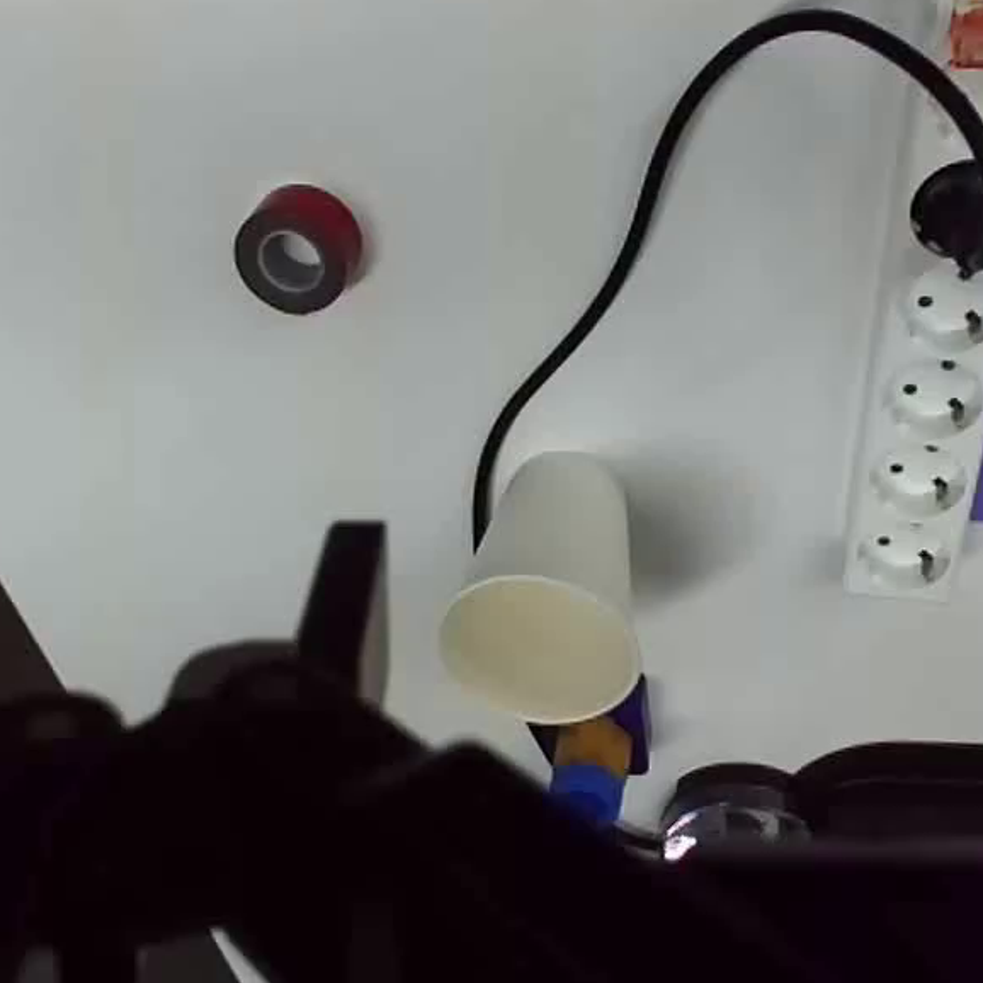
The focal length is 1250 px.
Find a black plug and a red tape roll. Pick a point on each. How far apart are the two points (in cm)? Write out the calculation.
Black plug: at (954, 215), depth ≈ 45.2 cm
Red tape roll: at (300, 250), depth ≈ 54.0 cm
Offset across the image ≈ 25.1 cm
Depth offset = 54.0 - 45.2 = 8.8 cm
Straight-line distance = sqrt(offset across the image^2 + depth offset^2) = sqrt(25.1^2 + 8.8^2) = 26.6 cm
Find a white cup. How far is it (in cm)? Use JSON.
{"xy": [543, 643], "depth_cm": 54.7}
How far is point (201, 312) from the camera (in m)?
0.595
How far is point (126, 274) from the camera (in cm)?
59.0
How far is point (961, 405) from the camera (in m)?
0.527
